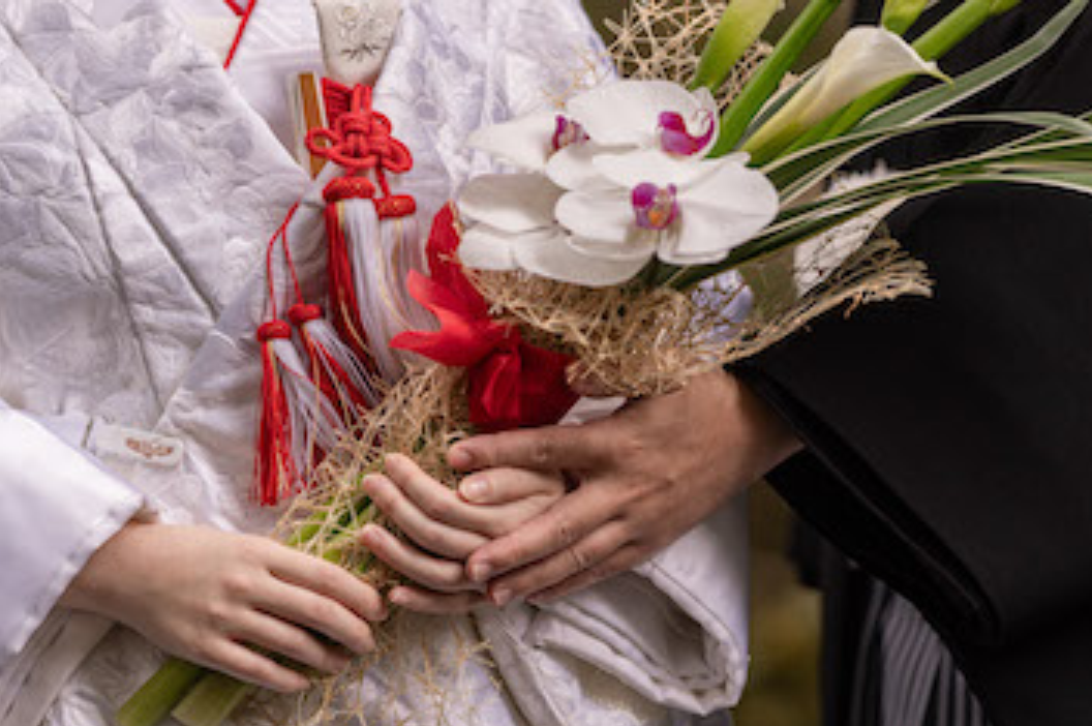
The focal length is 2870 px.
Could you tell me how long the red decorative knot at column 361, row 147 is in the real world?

Estimated 8 centimetres.

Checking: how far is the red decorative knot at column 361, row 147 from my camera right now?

Roughly 145 centimetres from the viewpoint.

